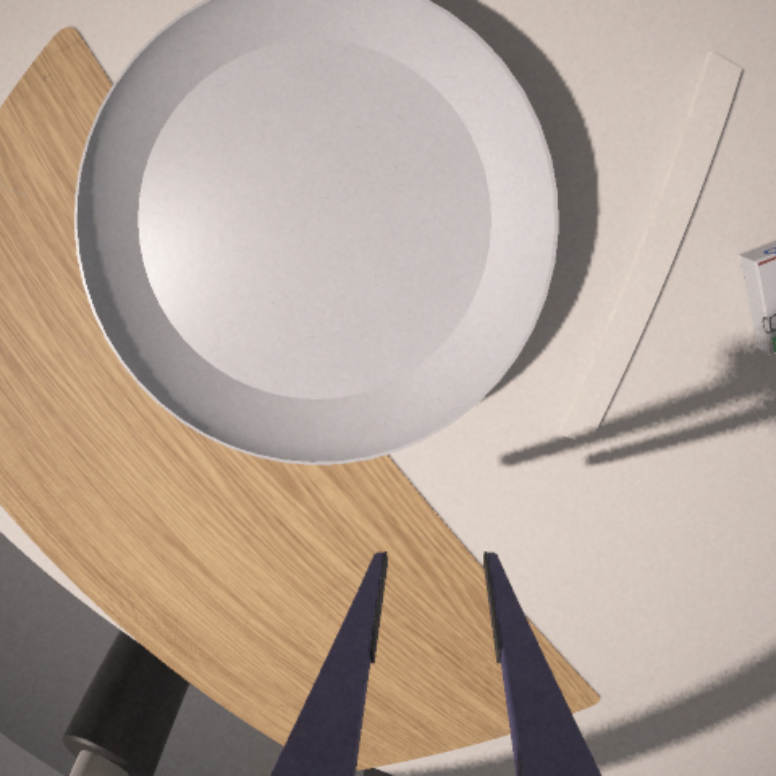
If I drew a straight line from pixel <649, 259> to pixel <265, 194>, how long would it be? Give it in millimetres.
117 millimeters.
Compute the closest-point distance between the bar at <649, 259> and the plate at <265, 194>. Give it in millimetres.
30 millimeters.
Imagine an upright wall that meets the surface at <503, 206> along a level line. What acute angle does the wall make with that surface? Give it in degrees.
56 deg.
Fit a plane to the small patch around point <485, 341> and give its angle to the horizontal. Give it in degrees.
39 deg.
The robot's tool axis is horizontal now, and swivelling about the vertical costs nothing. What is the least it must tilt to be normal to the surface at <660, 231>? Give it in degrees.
90 deg.
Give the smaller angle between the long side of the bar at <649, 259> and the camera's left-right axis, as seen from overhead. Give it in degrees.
75 deg.
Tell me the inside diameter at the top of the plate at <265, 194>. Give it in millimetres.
144 millimeters.
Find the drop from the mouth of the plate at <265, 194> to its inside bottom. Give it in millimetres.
14 millimeters.
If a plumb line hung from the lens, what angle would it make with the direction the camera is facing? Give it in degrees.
26 deg.
